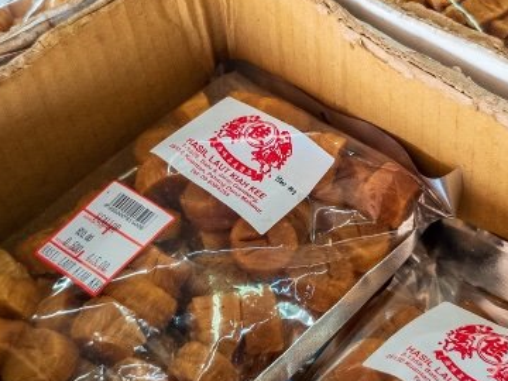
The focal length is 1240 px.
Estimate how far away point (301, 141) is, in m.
0.563
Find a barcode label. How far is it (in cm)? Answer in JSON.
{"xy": [105, 236], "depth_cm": 53.8}
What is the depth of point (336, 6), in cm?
57.1
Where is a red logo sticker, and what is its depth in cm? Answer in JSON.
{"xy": [493, 356], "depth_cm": 49.2}
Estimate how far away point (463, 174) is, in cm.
56.1
